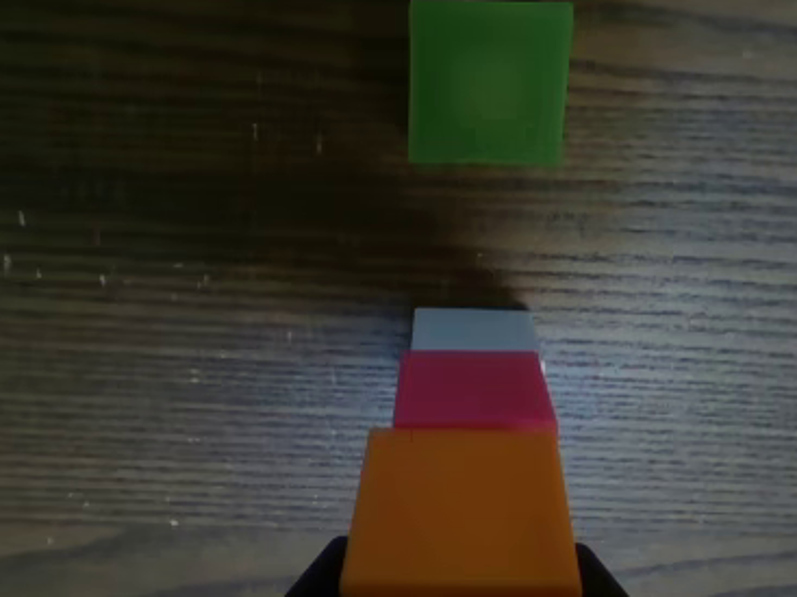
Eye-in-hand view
Query: is the green cube @ (489, 81) less than 6 centimeters across
Answer yes or no.
Result: Yes
Query: What displacement of the orange cube @ (459, 528), in camera-frame left/right, up/down and forward/back, would make it coincide with the green cube @ (489, 81)? Give it in centimetres. Roughly is fine.
Result: right by 1, then up by 6, then forward by 4
Query: If the robot picked up the orange cube @ (459, 528) and set it down at the red cube @ (476, 391), would the object move farther from the camera or closer to the camera?
Result: farther
Query: For moving the red cube @ (476, 391) to the green cube @ (489, 81), state the direction in the image: up or down.
Result: up
